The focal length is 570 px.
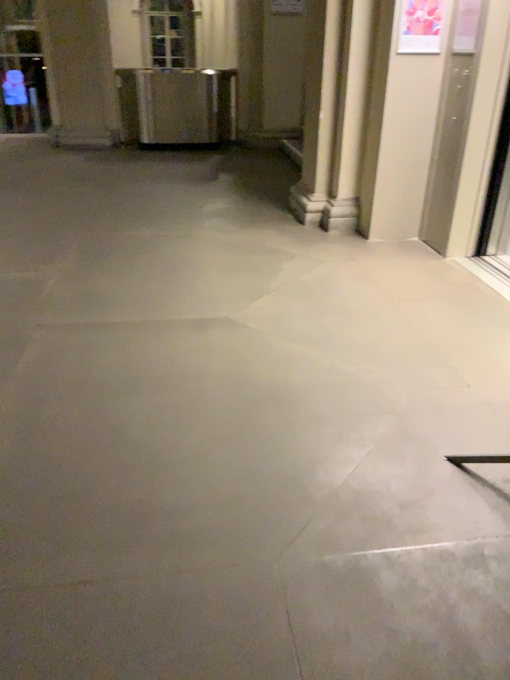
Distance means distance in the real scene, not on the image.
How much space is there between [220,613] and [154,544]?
32 cm

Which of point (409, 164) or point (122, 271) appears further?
point (409, 164)

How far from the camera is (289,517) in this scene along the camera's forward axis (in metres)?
1.87

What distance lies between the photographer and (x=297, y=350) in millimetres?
2879

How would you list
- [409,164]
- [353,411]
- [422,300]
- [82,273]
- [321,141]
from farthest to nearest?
[321,141] > [409,164] > [82,273] > [422,300] > [353,411]

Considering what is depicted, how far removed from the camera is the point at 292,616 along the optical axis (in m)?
1.54

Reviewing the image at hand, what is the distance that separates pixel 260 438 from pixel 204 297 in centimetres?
141

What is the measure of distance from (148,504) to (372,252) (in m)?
2.93

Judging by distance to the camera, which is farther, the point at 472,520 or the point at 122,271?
the point at 122,271

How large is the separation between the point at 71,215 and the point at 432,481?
399 cm

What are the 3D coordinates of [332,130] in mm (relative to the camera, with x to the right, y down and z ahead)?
(636, -1647, 4613)

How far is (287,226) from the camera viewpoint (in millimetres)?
4820

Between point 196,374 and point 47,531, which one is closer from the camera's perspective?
point 47,531

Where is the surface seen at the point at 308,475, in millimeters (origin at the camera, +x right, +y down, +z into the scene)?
(197, 518, 2057)

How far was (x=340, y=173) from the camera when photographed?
4.62m

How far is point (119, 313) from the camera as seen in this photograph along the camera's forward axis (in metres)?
3.23

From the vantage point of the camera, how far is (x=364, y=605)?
1.58m

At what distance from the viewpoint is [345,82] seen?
436 centimetres

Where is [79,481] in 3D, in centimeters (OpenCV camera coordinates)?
(-62, 52, 200)

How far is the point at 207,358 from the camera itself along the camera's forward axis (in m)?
2.80

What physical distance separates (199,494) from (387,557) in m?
0.65

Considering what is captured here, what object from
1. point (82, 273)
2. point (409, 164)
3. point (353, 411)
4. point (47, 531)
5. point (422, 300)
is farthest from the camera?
point (409, 164)

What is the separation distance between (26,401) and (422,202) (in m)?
3.31
